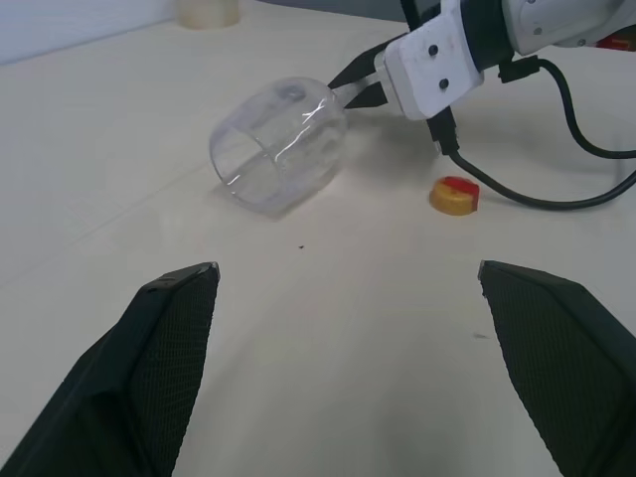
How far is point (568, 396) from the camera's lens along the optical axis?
0.225ft

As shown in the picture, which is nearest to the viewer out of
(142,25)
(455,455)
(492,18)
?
(455,455)

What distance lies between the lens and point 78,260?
228 mm

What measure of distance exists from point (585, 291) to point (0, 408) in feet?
0.699

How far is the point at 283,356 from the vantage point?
0.586ft

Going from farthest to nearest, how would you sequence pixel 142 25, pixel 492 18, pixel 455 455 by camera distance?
pixel 142 25 → pixel 492 18 → pixel 455 455

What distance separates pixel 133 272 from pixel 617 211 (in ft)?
0.999

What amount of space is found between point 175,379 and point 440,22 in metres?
0.224

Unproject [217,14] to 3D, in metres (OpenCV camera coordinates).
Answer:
(-0.155, -0.351, 0.596)

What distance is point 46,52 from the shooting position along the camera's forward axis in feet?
1.736

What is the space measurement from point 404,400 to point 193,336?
107 millimetres

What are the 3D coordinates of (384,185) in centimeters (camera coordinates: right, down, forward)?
(4.7, -4.0, 27.9)

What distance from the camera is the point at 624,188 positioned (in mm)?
255

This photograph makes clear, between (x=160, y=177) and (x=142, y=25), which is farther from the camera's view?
(x=142, y=25)

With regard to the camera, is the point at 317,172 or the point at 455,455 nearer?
the point at 455,455

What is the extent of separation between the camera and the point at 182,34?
0.588 metres

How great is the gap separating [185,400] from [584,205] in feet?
0.888

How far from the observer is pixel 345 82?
30.6 centimetres

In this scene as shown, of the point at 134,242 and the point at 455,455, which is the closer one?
the point at 455,455

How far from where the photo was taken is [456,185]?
10.22 inches

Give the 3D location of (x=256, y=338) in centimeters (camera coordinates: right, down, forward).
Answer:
(-2.9, 4.6, 18.6)

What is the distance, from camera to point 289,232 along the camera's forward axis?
0.245 metres

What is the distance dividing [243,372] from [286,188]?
0.134m
